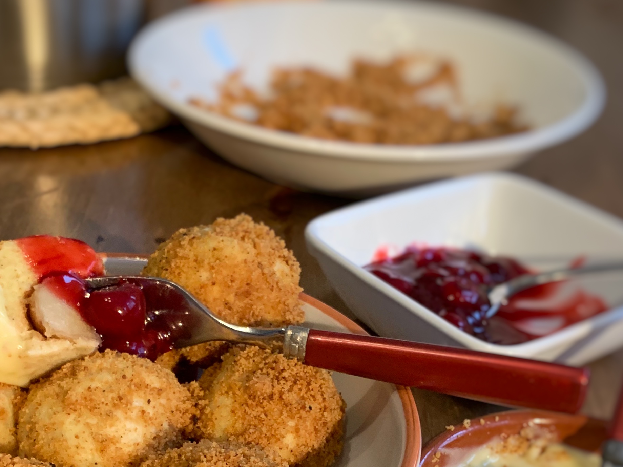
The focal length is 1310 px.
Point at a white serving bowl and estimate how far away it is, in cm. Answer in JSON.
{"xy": [331, 47], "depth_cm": 70.7}
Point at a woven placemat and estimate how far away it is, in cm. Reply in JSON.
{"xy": [17, 113], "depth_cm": 61.6}
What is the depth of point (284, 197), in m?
0.58
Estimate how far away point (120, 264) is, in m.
0.44
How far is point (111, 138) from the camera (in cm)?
61.6
